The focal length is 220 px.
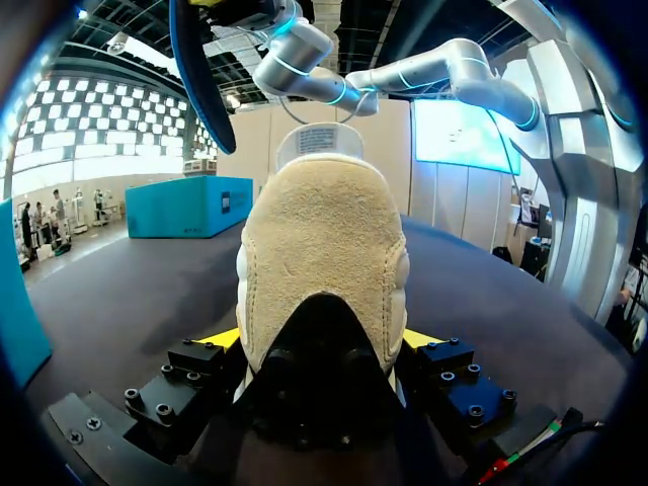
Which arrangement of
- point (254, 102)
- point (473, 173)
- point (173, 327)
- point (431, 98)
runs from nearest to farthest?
1. point (173, 327)
2. point (431, 98)
3. point (473, 173)
4. point (254, 102)

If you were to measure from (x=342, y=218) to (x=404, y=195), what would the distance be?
228.7cm

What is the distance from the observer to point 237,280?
24.8cm

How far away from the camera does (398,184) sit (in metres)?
2.099

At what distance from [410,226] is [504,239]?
2.620 m

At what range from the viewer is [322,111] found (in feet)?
6.654

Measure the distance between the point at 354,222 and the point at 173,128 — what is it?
22.464ft

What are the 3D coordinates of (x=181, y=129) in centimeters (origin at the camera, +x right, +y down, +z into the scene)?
(-410.5, -346.8, 453.4)

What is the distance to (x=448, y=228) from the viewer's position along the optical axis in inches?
89.85

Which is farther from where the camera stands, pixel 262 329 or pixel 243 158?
pixel 243 158

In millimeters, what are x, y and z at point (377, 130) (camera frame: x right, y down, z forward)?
(579, -1244, 1968)

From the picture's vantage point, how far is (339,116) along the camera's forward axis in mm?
2019

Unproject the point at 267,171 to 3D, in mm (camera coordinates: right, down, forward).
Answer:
(-642, -897, 2354)

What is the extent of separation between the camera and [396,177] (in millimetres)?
2078

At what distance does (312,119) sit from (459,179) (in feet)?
6.029

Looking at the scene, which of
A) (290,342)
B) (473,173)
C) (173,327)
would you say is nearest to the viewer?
(290,342)

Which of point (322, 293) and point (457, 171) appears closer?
point (322, 293)

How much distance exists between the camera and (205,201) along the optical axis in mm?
410

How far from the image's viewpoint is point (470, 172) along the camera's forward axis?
201.2 cm

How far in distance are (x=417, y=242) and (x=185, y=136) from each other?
6.835 m

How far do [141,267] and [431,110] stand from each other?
2.295 m

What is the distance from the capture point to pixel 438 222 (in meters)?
2.278

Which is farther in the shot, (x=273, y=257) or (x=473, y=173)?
(x=473, y=173)
